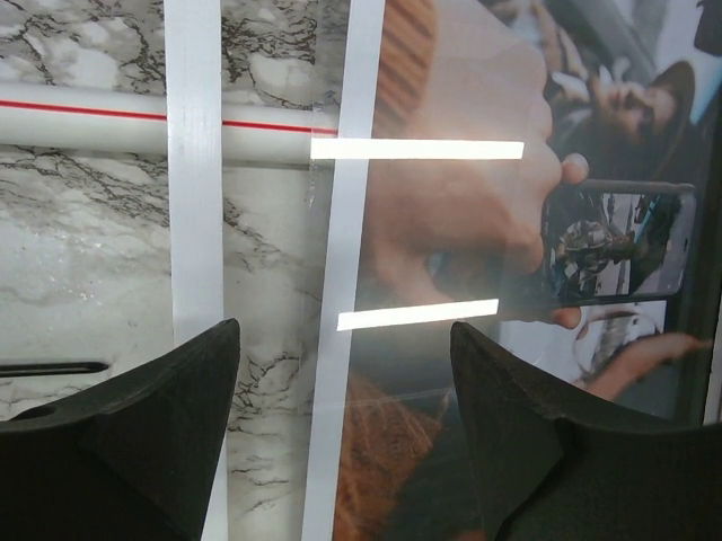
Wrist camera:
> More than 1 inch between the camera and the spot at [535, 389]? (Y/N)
Y.
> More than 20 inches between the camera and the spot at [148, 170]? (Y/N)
N.
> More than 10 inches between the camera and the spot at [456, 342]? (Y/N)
N.
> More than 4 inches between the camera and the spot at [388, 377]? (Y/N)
Y.
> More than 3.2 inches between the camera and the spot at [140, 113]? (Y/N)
Y.
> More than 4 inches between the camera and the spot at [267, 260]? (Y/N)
Y.
